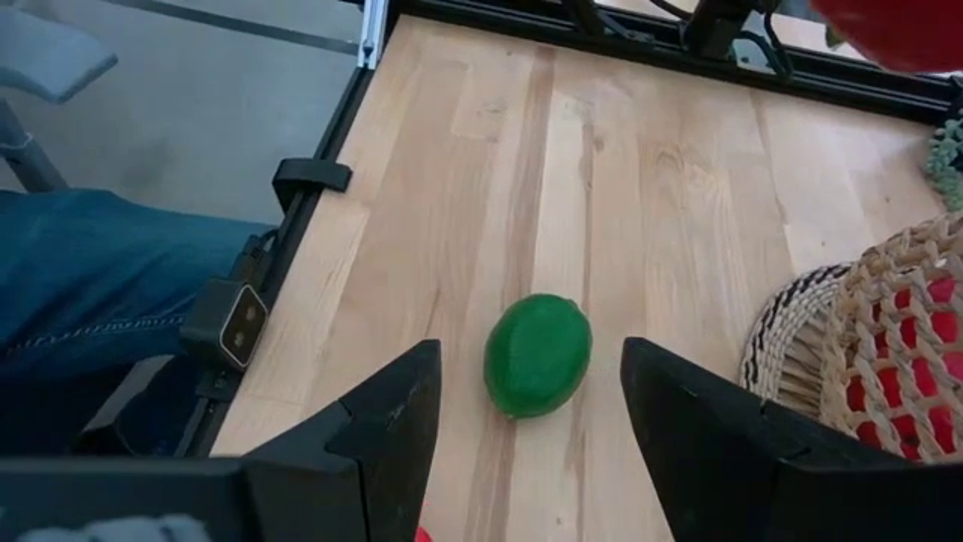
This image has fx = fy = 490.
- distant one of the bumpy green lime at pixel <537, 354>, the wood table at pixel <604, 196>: wood table
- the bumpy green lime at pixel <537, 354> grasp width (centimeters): 6.8
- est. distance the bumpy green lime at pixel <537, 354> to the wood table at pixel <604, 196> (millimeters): 202
